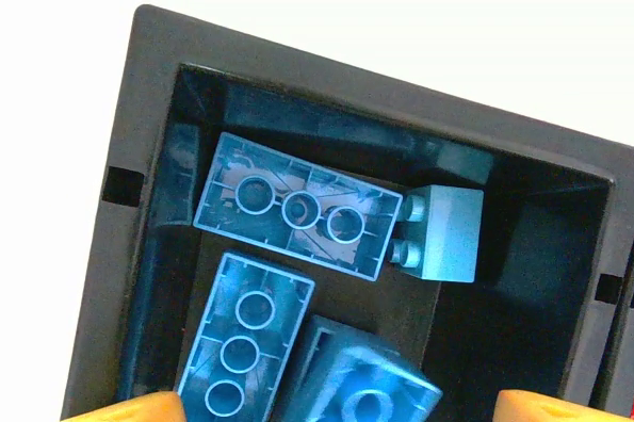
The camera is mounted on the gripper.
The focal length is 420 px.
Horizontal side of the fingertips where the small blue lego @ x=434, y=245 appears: right
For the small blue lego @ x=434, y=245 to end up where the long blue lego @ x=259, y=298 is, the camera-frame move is 6 centimeters to the left, 2 centimeters down and 0 centimeters forward.
